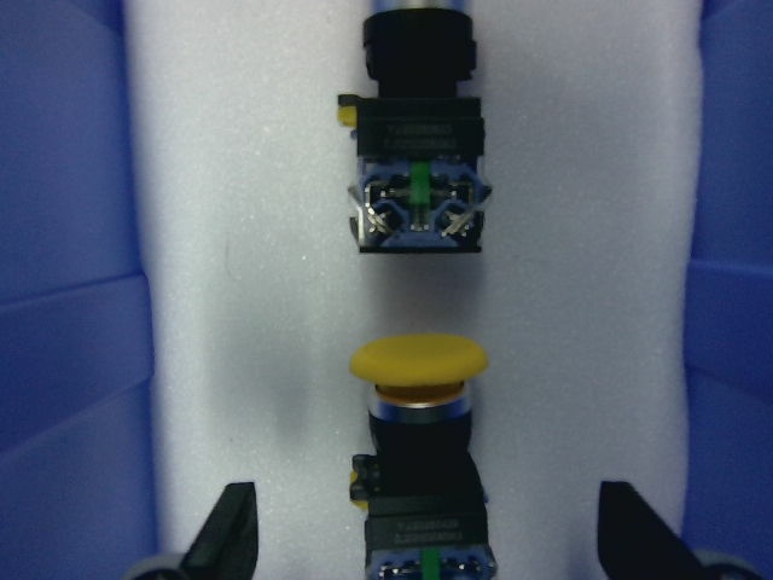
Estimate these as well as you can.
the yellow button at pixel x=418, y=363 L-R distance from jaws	4 millimeters to the left
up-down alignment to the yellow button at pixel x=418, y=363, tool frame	38 millimeters up
